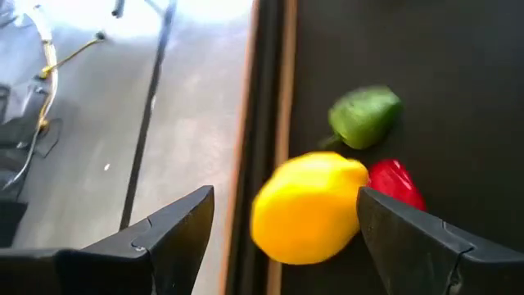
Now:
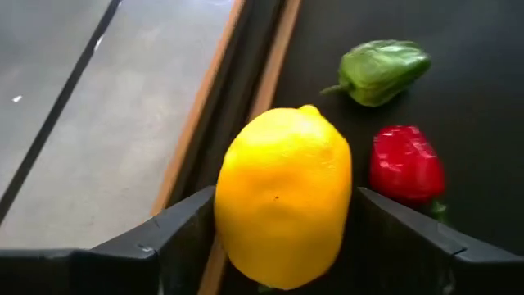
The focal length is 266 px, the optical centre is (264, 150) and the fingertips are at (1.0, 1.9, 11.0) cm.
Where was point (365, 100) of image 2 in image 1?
[354, 145]
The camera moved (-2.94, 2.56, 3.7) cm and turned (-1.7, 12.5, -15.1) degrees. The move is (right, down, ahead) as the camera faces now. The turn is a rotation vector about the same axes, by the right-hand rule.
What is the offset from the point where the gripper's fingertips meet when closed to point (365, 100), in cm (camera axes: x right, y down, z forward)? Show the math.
In image 1: (354, 145)
Lens distortion: small
Corrected for the turn = (354, 145) rotated by (1.7, -12.5, 15.1) degrees = (293, 153)
Disparity in x = 293 - 365 = -72 px
Pixels from centre = 293 - 264 = 29 px
Depth = (focal length * move right - pixels from centre * move ahead) / disparity = (266 * (-2.94) - 29 * 3.7) / (-72) = (-782.04 - 107.3) / (-72) = -889.34 / (-72) = 12.4 cm
Right of the camera = (x - centre x) * depth / focal length = (365 - 264) * 12.4 / 266 = 4.7 cm
Down from the camera = (y - centre y) * depth / focal length = (100 - 150) * 12.4 / 266 = -2.3 cm
From the fingertips = (right, down, depth) - fingertips = (4.7, -2.3, 12.4) - (1.0, 1.9, 11.0) = (3.7, -4.2, 1.4) cm
If I closed now, would that point be between the fingertips? no
